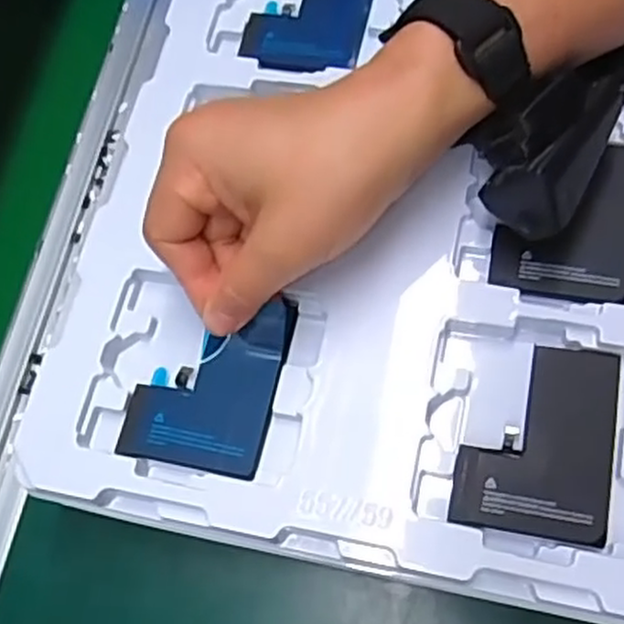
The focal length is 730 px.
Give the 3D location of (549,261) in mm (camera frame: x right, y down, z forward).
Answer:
(101, -22, 309)

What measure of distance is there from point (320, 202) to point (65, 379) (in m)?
0.14

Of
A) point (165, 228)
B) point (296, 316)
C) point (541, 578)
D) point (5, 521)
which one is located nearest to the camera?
point (541, 578)

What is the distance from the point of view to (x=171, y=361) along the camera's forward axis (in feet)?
1.05

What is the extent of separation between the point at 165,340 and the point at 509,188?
0.16 meters

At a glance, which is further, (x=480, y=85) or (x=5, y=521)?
(x=5, y=521)

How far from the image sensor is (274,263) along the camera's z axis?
0.27m

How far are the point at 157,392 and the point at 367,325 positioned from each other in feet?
0.31

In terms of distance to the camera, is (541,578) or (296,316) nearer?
(541,578)

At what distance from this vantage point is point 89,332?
1.061 ft

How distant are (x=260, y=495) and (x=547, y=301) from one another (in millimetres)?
143

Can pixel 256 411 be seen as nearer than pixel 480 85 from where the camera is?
No

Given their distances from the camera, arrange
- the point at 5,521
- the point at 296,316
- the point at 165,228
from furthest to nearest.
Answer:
the point at 5,521 > the point at 296,316 > the point at 165,228

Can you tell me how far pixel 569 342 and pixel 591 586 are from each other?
0.10 metres

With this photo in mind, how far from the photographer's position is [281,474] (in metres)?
0.29

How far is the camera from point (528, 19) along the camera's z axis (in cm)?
27.5

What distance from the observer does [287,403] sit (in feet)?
0.99

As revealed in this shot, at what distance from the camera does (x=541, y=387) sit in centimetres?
29.3

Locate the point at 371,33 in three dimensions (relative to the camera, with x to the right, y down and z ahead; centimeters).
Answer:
(3.0, -13.9, 37.1)

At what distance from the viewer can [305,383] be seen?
0.30 metres

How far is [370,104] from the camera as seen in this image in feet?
0.86

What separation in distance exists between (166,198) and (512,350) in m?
0.15

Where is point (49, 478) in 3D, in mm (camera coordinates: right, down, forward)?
(-105, 67, 299)
